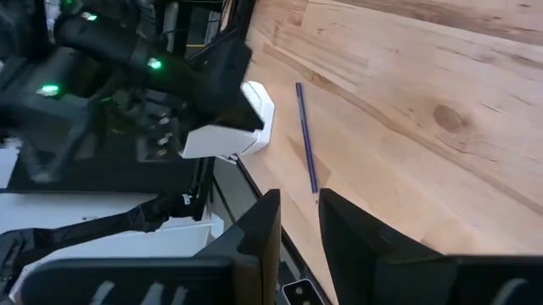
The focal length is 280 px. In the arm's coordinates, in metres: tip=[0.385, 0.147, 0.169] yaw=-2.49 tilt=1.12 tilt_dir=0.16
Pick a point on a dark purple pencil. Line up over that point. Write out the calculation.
Dark purple pencil: at (299, 84)
Spot straight below the gripper: (508, 189)
Error right in the image ≈ -0.240 m
Error up in the image ≈ 0.143 m
Image right, in the arm's axes = (cos(yaw), sin(yaw)) = (cos(-2.49), sin(-2.49)) = (-0.795, -0.606)
Image up, in the arm's axes = (-sin(yaw), cos(yaw)) = (0.606, -0.795)
Move = error right · image right + error up · image up = -0.240 · (-0.795, -0.606) + 0.143 · (0.606, -0.795) = (0.277, 0.032) m
Goal = tip + move = (0.385, 0.147) + (0.277, 0.032) = (0.662, 0.179) m
Length of the move = √(0.277² + 0.032²) = 0.279 m
Lined up before the move (within 0.02 m)? 0.279 ≥ 0.02, so no
